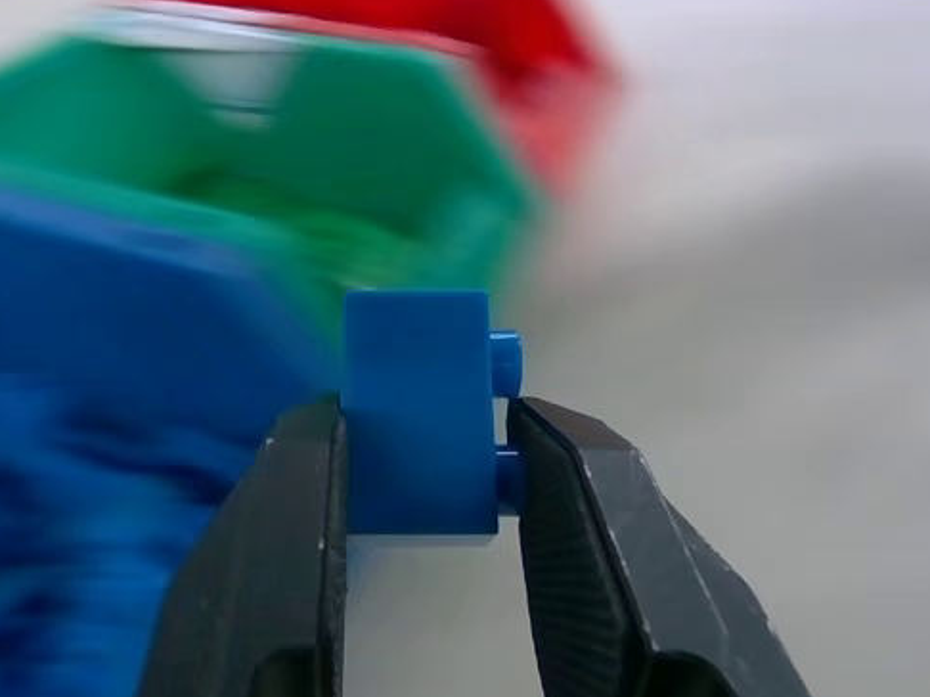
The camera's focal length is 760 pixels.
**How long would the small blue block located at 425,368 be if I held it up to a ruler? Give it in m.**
0.030 m.

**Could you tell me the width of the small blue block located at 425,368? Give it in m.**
0.018 m.

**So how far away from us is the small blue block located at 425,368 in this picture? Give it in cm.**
9.3 cm.

